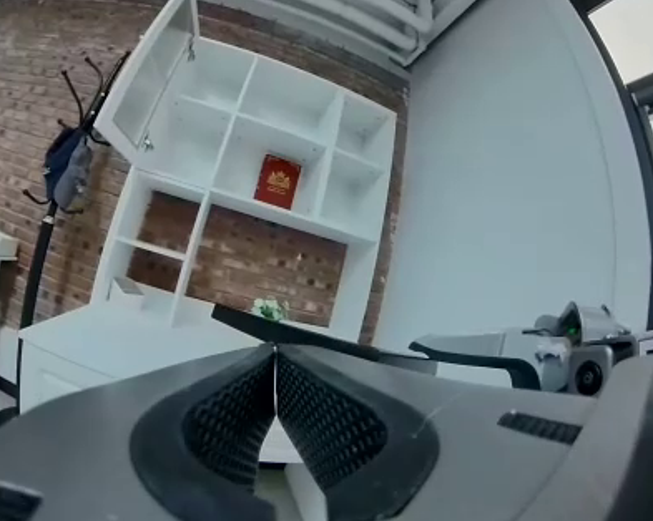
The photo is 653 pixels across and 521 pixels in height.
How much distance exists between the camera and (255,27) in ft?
3.803

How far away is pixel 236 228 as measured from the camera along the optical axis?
3.786 feet

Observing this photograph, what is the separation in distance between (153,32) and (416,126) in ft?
5.210

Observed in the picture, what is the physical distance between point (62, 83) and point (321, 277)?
1.878 meters

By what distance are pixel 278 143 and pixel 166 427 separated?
45.14 inches

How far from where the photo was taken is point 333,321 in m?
1.275

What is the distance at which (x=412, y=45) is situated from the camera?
1.269 metres

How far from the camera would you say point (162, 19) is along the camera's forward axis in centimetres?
44.2

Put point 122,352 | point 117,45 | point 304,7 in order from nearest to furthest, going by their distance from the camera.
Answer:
point 122,352
point 117,45
point 304,7

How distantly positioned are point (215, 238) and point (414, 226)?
3.583 feet

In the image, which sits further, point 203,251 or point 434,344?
point 203,251

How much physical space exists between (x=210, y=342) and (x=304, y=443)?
0.822 meters

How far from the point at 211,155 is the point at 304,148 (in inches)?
17.51

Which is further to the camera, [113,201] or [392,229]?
[392,229]

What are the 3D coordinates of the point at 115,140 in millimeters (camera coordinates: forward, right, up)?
(498, -587, 336)

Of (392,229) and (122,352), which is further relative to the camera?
(392,229)

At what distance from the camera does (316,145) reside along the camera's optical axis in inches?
39.50

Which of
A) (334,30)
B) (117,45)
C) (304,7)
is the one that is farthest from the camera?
(334,30)

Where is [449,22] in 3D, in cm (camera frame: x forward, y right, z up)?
(122.0, 92.4, 153.5)

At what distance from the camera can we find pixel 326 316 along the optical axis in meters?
1.363

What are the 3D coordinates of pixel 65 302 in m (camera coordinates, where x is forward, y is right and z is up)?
(0.808, -1.218, -0.253)

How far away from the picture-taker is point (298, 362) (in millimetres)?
98

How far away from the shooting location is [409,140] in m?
1.595
